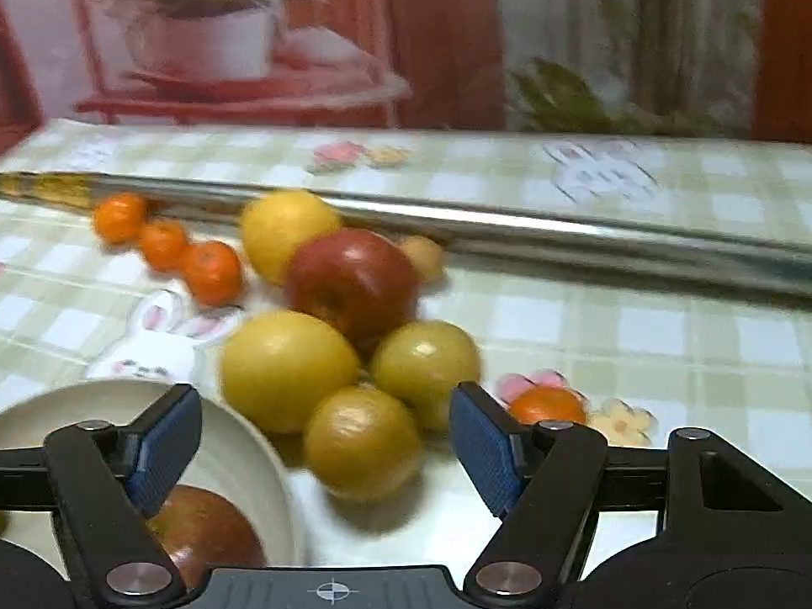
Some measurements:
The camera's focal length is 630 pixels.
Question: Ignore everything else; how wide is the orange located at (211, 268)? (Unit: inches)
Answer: 1.3 inches

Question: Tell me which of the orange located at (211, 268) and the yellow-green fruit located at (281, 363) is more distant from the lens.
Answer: the orange

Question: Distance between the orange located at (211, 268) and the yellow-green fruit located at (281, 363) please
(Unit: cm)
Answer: 11.0 centimetres

